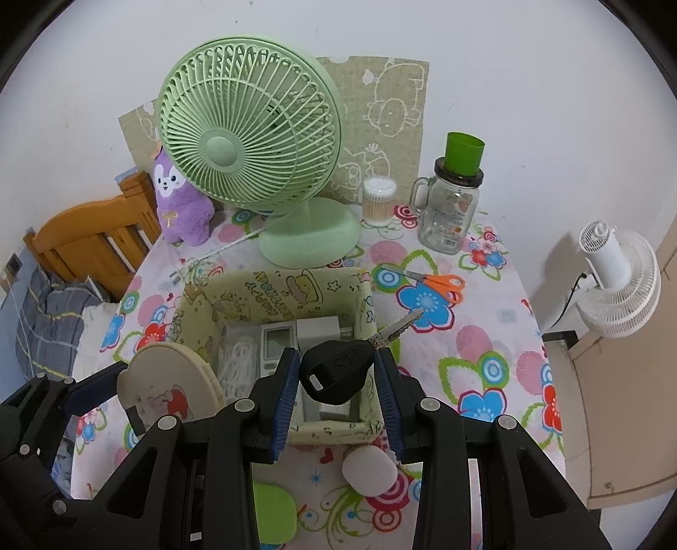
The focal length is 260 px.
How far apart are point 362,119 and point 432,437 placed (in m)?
0.445

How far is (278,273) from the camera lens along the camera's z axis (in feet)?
0.838

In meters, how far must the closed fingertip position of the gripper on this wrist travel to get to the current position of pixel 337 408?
0.110

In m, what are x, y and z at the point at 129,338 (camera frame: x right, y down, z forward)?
(-0.341, 0.080, 0.324)

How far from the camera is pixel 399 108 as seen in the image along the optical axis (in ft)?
1.124

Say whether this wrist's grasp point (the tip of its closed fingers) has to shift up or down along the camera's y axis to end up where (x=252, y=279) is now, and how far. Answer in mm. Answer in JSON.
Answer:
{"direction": "up", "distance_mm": 47}

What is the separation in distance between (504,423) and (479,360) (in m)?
0.257

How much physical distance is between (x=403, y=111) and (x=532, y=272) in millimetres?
598

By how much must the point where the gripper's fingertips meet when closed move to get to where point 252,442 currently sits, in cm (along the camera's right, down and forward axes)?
(-2.6, 0.9, -6.4)

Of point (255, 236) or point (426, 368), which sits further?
point (255, 236)

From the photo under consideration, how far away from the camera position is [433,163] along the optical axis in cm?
41.8

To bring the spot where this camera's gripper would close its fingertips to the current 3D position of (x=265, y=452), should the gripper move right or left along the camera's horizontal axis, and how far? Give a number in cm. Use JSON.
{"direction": "left", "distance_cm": 2.2}

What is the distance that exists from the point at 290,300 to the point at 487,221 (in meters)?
0.419

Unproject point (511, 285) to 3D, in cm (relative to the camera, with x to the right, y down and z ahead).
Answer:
(27.9, -0.6, 34.9)

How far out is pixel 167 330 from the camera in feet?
1.092

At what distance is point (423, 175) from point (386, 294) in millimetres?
258

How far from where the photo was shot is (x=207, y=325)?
279 mm

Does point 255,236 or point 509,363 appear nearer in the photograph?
point 509,363

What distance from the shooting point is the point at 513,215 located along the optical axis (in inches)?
18.96

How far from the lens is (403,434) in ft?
0.225

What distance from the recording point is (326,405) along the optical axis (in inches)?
8.53

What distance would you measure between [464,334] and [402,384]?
259 millimetres

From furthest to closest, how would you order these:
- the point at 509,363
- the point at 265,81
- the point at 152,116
1. the point at 152,116
2. the point at 509,363
3. the point at 265,81

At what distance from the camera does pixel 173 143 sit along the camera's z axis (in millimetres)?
200

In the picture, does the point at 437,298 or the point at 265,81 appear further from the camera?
the point at 437,298

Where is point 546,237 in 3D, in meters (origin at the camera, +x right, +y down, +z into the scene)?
(0.554, -0.139, 0.512)

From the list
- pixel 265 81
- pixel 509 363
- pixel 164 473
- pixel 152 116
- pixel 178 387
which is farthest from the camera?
pixel 152 116
